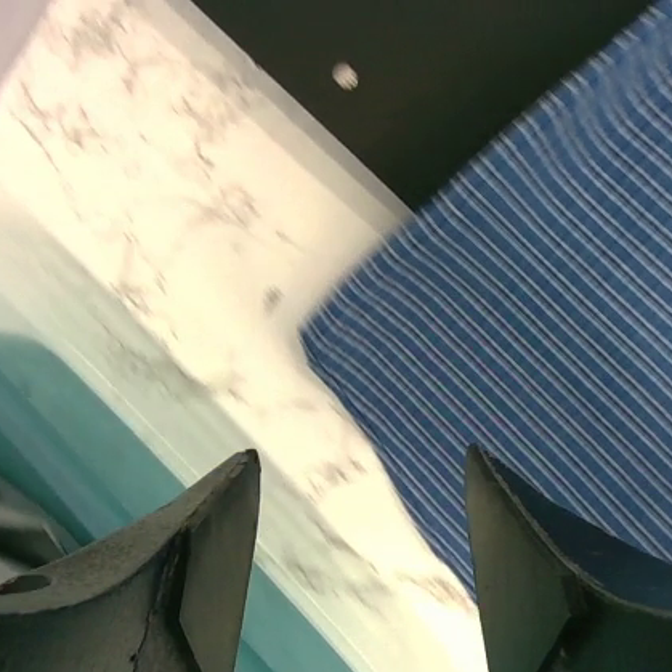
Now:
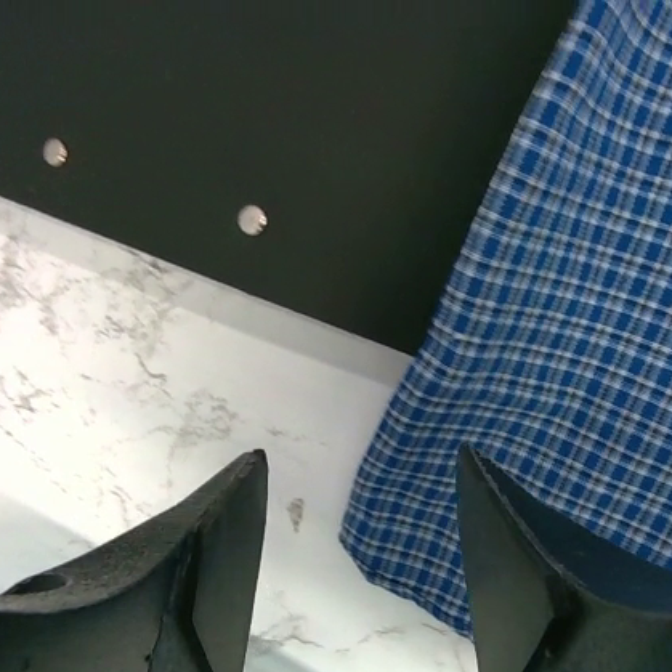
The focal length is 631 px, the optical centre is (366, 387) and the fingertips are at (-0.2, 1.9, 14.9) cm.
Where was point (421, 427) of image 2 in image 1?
[403, 265]
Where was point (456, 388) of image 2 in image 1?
[440, 248]
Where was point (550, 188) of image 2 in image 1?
[549, 149]
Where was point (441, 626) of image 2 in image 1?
[346, 414]
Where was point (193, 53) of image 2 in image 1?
out of view
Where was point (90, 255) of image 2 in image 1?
[189, 44]
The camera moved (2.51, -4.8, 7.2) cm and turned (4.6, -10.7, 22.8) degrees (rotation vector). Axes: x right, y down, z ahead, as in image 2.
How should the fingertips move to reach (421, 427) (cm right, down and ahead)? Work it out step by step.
Same point in image 1: (403, 265)
Lens distortion: small
Corrected for the turn = (403, 265) rotated by (-4.6, 10.7, -22.8) degrees = (478, 286)
Shift in y = 286 - 427 = -141 px
Pixels from centre = 286 - 387 = -101 px
Depth = (focal length · move down - pixels from centre · move ahead) / shift = (631 · (-4.8) - (-101) · 7.2) / (-141) = (-3028.8 - (-727.2)) / (-141) = -2301.6 / (-141) = 16.3 cm
Right of the camera = (x - centre x) · depth / focal length = (421 - 366) · 16.3 / 631 = 1.4 cm
Down from the camera = (y - centre y) · depth / focal length = (427 - 387) · 16.3 / 631 = 1.0 cm
From the fingertips = (right, down, depth) - fingertips = (1.4, 1.0, 16.3) - (-0.2, 1.9, 14.9) = (1.6, -0.9, 1.4) cm
Would the fingertips close on that exact spot? no
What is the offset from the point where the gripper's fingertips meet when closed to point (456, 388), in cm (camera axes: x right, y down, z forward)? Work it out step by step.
Same point in image 1: (440, 248)
Lens distortion: small
Corrected for the turn = (440, 248) rotated by (-4.6, 10.7, -22.8) degrees = (506, 254)
Shift in y = 254 - 388 = -134 px
Pixels from centre = 254 - 387 = -133 px
Depth = (focal length · move down - pixels from centre · move ahead) / shift = (631 · (-4.8) - (-133) · 7.2) / (-134) = (-3028.8 - (-957.6)) / (-134) = -2071.2 / (-134) = 15.5 cm
Right of the camera = (x - centre x) · depth / focal length = (456 - 366) · 15.5 / 631 = 2.2 cm
Down from the camera = (y - centre y) · depth / focal length = (388 - 387) · 15.5 / 631 = 0.0 cm
From the fingertips = (right, down, depth) - fingertips = (2.2, 0.0, 15.5) - (-0.2, 1.9, 14.9) = (2.4, -1.9, 0.6) cm
Would the fingertips close on that exact spot? no
